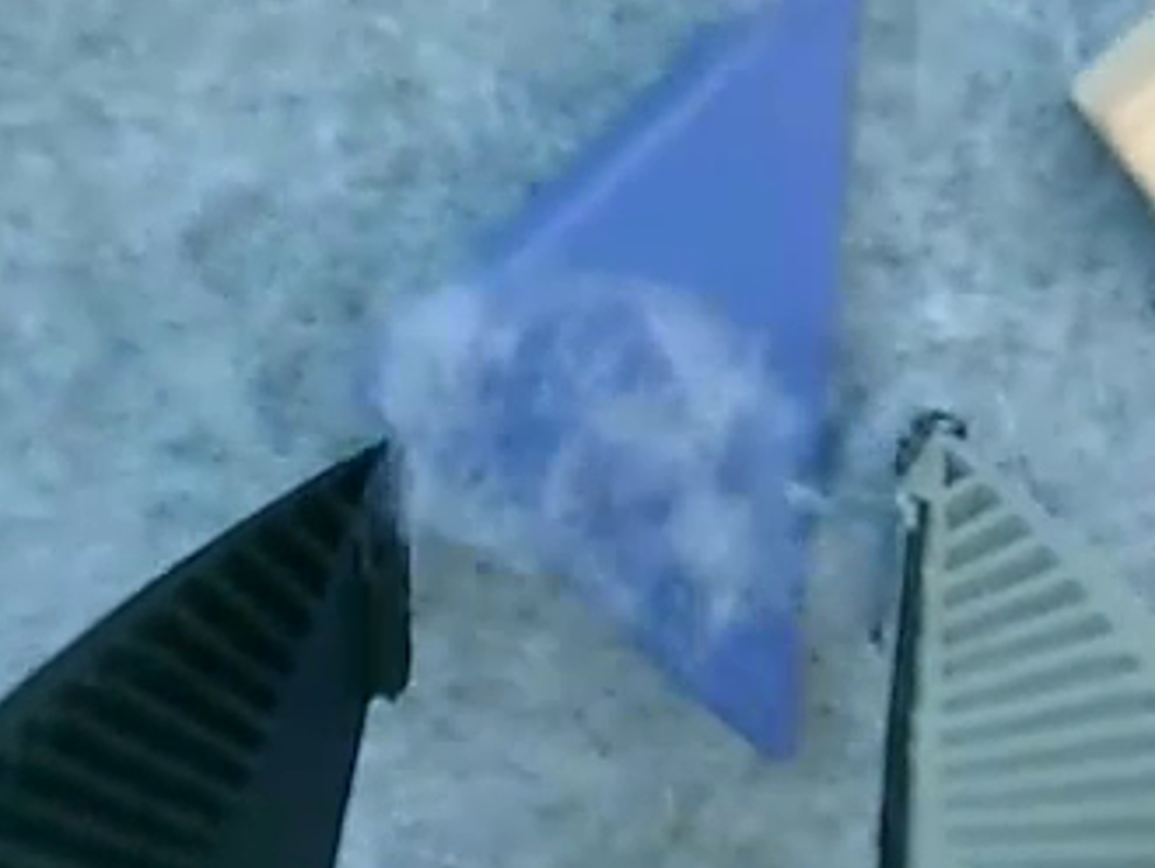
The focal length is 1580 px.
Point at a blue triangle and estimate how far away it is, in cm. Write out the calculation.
Pixel: (680, 253)
Opposite edges: (414, 307), (829, 345)
Size in pixels = √((829 − 414)² + (345 − 307)²) = 417 px
True size ≈ 3.1 cm
Distance = focal length × true size ÷ size in pixels = 1580 × 3.1 ÷ 417 = 11.7 cm
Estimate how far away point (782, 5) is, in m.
0.109
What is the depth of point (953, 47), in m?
0.111
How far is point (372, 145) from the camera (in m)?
0.116
